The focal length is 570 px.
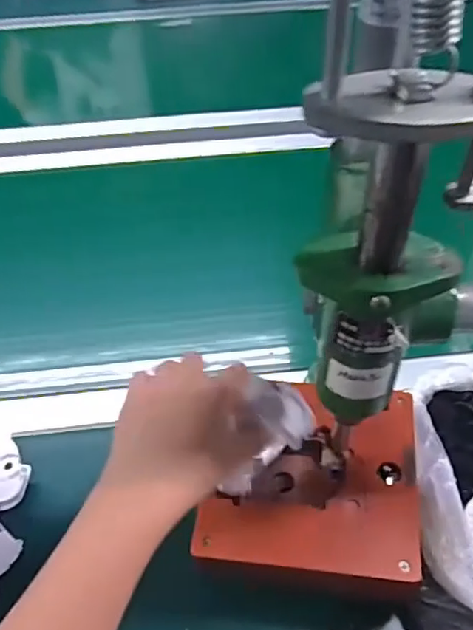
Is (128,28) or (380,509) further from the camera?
(128,28)

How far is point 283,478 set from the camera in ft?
1.419

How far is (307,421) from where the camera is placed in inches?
16.57

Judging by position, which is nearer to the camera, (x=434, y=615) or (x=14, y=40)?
(x=434, y=615)

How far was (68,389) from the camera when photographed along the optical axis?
0.552 meters

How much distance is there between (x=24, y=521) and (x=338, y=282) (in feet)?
1.121

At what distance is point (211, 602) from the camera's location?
394 mm

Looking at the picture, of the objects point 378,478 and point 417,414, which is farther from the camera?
point 417,414

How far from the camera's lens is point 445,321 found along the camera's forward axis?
289 mm

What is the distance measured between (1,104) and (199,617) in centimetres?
154.7

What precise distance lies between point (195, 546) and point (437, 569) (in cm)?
16.5

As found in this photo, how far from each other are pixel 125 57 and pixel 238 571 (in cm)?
149.4

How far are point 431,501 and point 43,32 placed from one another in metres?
1.499

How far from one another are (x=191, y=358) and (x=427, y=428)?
0.196 m

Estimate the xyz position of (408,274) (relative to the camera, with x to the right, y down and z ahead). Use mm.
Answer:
(77, -18, 255)

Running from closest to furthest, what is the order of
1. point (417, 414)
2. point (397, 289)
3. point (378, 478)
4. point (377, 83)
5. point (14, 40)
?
point (377, 83)
point (397, 289)
point (378, 478)
point (417, 414)
point (14, 40)

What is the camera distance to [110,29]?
152.8 cm

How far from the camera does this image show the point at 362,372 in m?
0.289

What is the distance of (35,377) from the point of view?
1.827 feet

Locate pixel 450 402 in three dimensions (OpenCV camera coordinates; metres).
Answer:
(0.182, 0.074, 0.469)

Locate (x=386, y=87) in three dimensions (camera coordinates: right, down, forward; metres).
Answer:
(0.052, -0.078, 0.204)

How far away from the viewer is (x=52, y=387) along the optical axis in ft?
1.808

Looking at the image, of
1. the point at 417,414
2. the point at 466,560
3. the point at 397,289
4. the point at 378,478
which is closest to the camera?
the point at 397,289
